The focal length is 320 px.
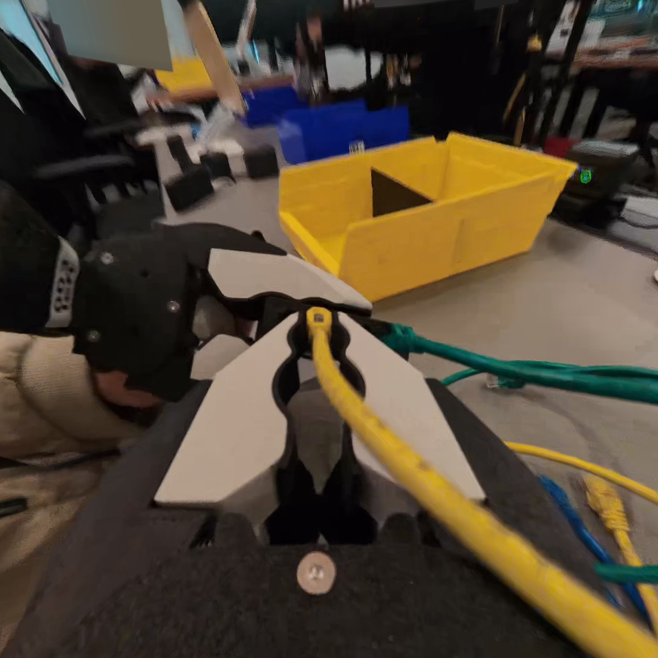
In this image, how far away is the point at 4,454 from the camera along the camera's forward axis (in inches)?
8.43

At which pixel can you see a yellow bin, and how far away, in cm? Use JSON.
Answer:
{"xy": [438, 235], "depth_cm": 35.5}

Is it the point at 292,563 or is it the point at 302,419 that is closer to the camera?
the point at 292,563

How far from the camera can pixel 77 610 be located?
0.045 meters

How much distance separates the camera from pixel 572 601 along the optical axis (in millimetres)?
47

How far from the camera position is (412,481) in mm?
63

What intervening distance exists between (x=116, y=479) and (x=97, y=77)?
7.115ft

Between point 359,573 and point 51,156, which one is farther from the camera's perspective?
point 51,156

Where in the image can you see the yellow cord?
(396, 435)

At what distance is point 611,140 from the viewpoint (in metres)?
2.561

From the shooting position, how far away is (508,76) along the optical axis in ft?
3.848

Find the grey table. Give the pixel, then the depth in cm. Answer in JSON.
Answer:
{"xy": [563, 297], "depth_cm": 36.6}

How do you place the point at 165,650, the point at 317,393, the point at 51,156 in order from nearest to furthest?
the point at 165,650, the point at 317,393, the point at 51,156

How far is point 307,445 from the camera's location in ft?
0.815

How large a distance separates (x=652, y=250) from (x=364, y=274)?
0.379m

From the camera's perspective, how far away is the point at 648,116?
86.58 inches

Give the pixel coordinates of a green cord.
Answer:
(521,368)

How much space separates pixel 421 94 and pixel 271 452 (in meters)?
1.399

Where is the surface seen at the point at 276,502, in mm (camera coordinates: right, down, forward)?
(-12, 40, 71)

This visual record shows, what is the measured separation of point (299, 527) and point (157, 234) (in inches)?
7.60

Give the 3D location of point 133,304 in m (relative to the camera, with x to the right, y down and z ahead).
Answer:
(-0.099, -0.011, 0.163)
